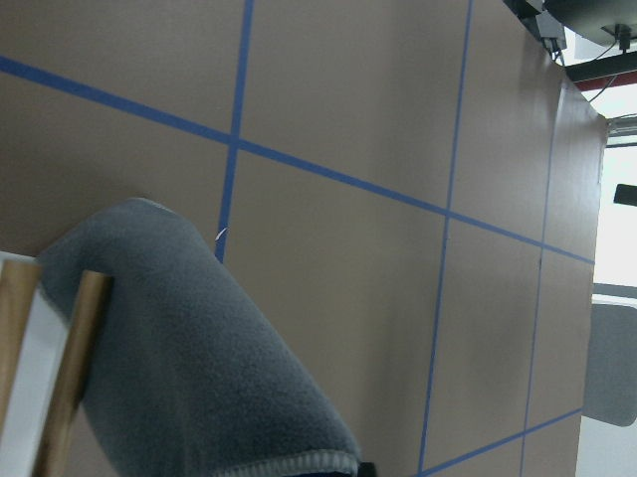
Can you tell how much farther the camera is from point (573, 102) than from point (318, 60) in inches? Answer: 23.3 inches
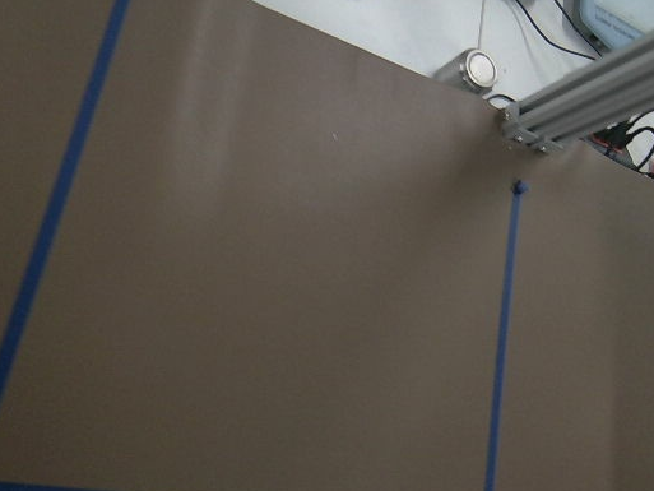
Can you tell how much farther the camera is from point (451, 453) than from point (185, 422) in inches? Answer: 3.6 inches
